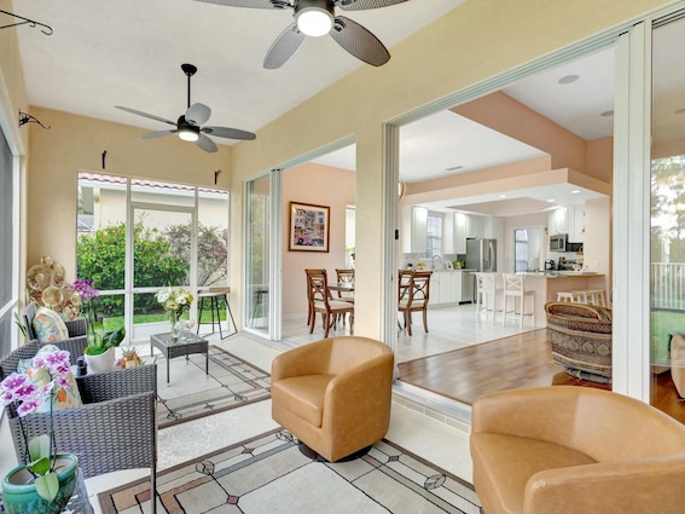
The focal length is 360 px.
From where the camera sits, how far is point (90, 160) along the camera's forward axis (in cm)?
487

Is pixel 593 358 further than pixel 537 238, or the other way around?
pixel 537 238

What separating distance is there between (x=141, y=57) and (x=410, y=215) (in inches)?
231

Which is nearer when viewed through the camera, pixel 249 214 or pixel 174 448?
pixel 174 448

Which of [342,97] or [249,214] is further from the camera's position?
[249,214]

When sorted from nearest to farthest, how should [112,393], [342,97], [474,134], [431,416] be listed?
1. [112,393]
2. [431,416]
3. [342,97]
4. [474,134]

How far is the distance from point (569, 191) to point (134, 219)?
22.1ft

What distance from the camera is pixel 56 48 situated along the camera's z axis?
3317 millimetres

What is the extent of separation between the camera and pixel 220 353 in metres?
4.61

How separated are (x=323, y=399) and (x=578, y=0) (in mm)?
2786

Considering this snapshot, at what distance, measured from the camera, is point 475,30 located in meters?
2.60

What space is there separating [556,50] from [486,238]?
24.9ft

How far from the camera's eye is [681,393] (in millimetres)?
1975

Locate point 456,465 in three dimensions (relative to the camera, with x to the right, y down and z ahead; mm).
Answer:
(682, 1247, 2158)

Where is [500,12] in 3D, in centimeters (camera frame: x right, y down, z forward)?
(108, -166, 244)

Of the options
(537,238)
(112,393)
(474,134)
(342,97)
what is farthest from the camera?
(537,238)

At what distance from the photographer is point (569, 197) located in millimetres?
6304

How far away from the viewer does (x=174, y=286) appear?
5614 mm

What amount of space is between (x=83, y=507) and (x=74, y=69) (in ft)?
13.3

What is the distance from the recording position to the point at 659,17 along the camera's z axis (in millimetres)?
1828

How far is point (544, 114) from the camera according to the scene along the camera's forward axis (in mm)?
5095

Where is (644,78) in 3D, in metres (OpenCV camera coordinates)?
(1.57, -0.93, 1.85)

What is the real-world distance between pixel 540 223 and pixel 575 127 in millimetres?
3972
